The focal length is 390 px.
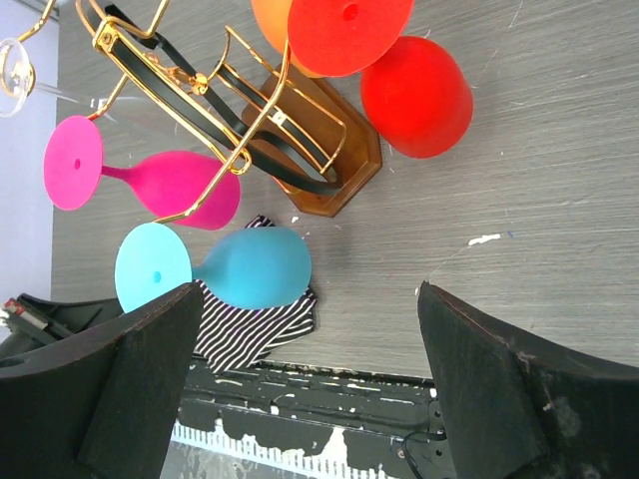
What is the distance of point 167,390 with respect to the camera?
0.114 metres

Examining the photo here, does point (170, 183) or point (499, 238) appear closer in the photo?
point (170, 183)

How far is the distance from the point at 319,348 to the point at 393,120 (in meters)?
0.310

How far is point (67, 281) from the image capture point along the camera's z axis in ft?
2.540

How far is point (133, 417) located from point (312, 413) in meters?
0.442

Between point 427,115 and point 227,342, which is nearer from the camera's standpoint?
point 427,115

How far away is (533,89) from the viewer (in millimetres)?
398

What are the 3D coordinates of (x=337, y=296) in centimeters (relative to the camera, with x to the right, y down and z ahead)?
(3.0, 6.6, 49.0)

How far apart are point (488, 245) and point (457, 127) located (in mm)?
150

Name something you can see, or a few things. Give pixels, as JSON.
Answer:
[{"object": "wine glass rack", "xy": [347, 161]}]

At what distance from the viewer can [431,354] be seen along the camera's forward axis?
13.3cm

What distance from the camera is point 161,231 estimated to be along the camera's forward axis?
26.8cm

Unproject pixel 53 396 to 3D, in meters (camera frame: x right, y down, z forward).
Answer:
(-0.044, 0.026, 0.065)

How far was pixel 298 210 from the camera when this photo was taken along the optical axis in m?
0.525

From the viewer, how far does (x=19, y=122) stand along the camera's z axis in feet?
2.671

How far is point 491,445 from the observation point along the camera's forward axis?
0.289 feet

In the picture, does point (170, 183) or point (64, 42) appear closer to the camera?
point (170, 183)

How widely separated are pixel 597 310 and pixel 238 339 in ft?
1.395
